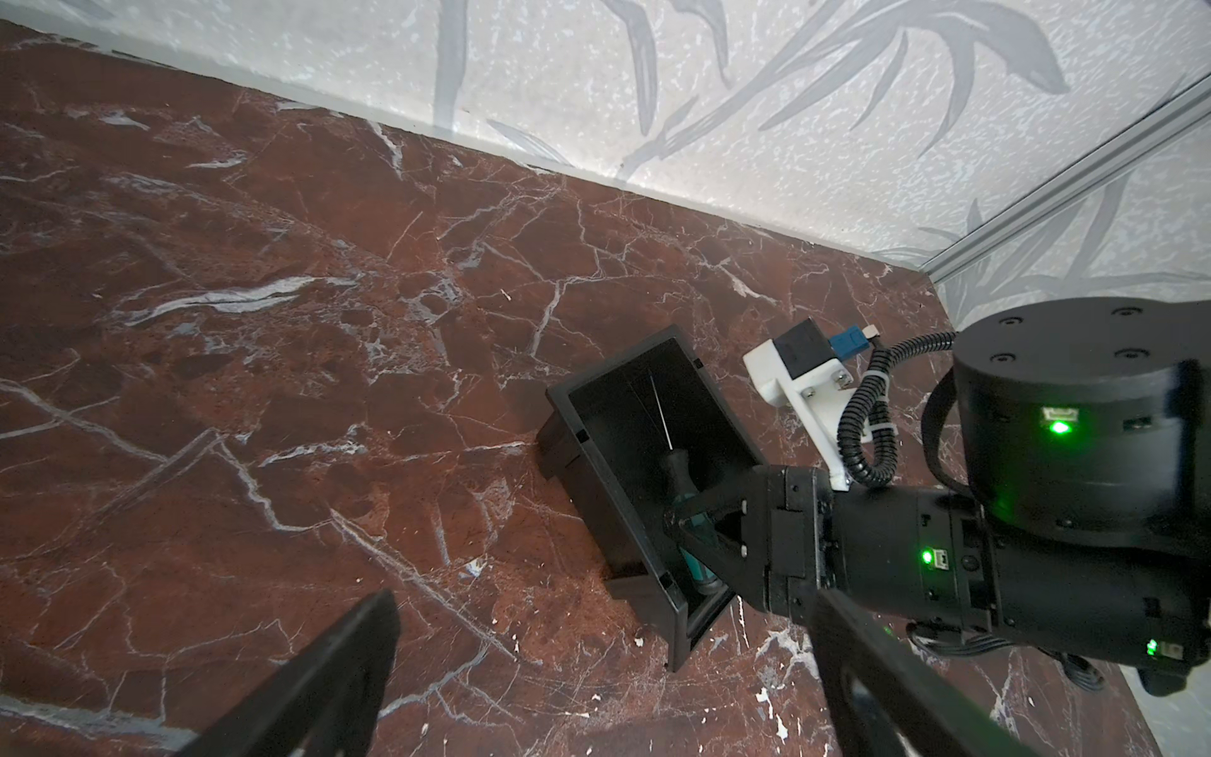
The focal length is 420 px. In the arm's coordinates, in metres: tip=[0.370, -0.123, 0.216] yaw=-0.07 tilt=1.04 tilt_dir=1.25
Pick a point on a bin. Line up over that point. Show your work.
Bin: pixel (613, 518)
Going straight down, the gripper lands at: (465, 631)
Offset right in the picture ≈ 0.072 m
Offset up in the picture ≈ 0.056 m
Picture right, in the arm's axes = (cos(yaw), sin(yaw)) = (cos(-0.07), sin(-0.07)) = (0.998, -0.070)
Picture up, in the arm's axes = (-sin(yaw), cos(yaw)) = (0.070, 0.998)
Move = offset right · picture right + offset up · picture up = 0.072 · (0.998, -0.070) + 0.056 · (0.070, 0.998) = (0.076, 0.051) m
Goal = tip + move = (0.370, -0.123) + (0.076, 0.051) = (0.446, -0.072) m
Length of the move = √(0.076² + 0.051²) = 0.092 m
Already lined up (within 0.02 m)? 0.092 ≥ 0.02, so no
